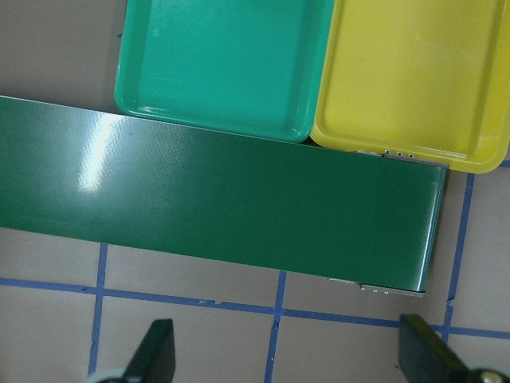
1. Is the green tray at <234, 67> found on the right side of the jaws from the camera's view? Return a boolean.
false
2. How far must the end effector move forward until its tips are level with the green tray at <234, 67> (metres)?
0.346 m
3. What is the up/down distance the TCP must travel in the tool frame to align with the green tray at <234, 67> (metres)?
0.182 m up
